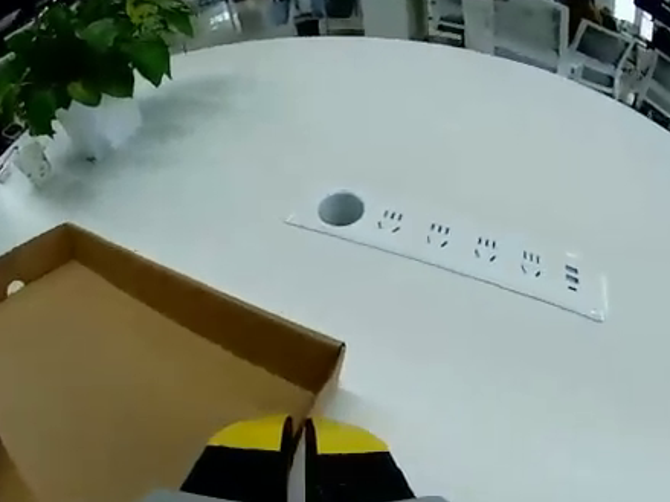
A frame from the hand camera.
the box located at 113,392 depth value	16.0 cm
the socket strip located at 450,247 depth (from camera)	25.2 cm
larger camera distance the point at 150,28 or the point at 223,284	the point at 150,28
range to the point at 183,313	20.2 cm
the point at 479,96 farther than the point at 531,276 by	19.7 cm
